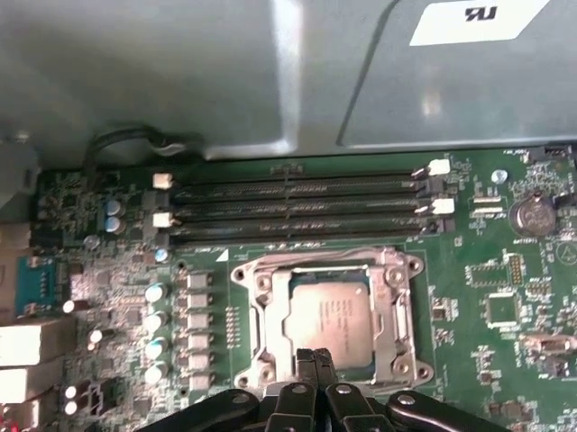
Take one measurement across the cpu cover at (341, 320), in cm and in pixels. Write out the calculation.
True size ≈ 8.4 cm
Endpoints: (250, 324), (411, 317)
Size in the image = √((411 - 250)² + (324 - 317)²) = 161 px
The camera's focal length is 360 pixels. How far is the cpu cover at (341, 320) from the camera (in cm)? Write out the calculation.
Depth = focal length · true size / size in the image = 360 · 8.4 / 161 = 18.8 cm
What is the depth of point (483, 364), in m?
0.186
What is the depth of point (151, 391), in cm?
18.7
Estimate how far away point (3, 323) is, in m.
0.172
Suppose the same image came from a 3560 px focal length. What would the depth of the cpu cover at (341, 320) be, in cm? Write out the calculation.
Depth = focal length · true size / size in the image = 3560 · 8.4 / 161 = 185.7 cm
